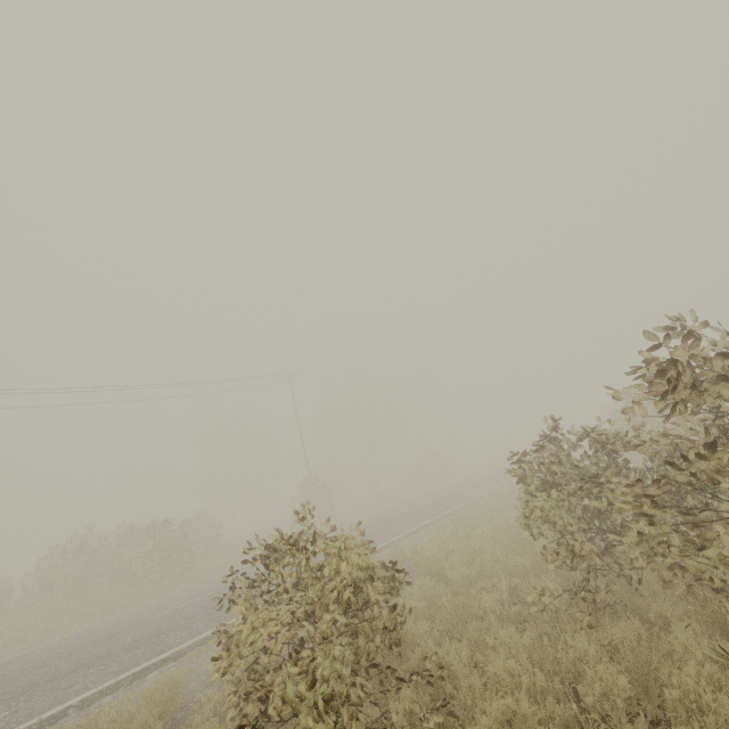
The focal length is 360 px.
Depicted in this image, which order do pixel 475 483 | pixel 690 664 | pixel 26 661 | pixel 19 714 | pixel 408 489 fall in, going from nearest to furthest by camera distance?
pixel 690 664
pixel 19 714
pixel 26 661
pixel 475 483
pixel 408 489

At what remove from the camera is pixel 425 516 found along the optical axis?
56.5ft

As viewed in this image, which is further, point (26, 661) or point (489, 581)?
point (26, 661)

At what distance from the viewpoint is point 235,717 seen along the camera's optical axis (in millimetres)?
4312

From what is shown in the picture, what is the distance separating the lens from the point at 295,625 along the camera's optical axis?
177 inches

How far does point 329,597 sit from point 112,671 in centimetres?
722

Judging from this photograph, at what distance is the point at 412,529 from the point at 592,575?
10.8 m

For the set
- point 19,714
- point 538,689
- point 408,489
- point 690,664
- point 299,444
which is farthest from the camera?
point 299,444

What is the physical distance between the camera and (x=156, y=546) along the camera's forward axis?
18.3 metres

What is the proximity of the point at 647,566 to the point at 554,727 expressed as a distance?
8.59 ft

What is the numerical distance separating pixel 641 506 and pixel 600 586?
9.57 feet

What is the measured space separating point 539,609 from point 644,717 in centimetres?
159

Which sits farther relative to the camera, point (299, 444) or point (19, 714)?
point (299, 444)

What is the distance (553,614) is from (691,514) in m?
2.88

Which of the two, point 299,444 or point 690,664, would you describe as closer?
point 690,664

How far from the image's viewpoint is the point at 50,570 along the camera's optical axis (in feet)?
63.0

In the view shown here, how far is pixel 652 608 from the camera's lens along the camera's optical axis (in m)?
4.84

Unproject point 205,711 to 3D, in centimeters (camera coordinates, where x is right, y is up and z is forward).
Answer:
(-239, -522, 548)

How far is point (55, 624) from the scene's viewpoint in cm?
1391
